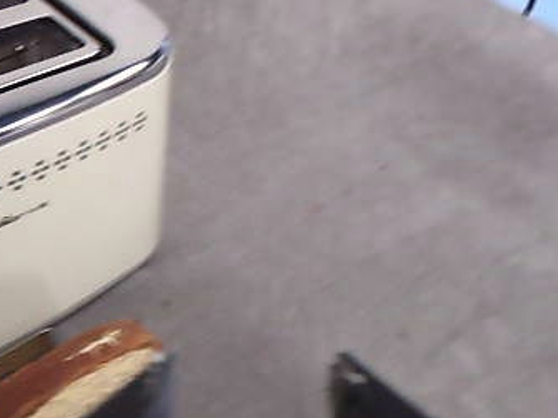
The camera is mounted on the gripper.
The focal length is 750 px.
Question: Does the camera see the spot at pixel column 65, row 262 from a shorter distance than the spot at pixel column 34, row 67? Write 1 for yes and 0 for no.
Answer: 0

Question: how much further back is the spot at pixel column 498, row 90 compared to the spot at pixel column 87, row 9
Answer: Estimated 14.2 in.

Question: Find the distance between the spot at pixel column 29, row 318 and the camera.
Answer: That's 17.6 in.

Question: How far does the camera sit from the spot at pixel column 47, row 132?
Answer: The depth is 14.4 in.

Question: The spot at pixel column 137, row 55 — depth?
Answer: Somewhere near 15.9 in.

